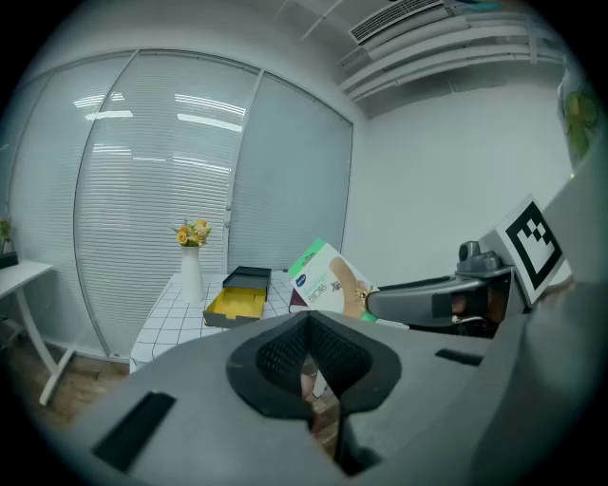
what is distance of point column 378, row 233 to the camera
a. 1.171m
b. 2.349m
a
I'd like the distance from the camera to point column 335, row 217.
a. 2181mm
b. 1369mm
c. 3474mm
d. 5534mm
b
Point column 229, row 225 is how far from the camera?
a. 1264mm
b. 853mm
b
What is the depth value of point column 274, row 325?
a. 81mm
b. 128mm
a
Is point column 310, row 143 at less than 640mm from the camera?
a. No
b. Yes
a
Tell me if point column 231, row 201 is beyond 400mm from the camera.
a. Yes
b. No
a
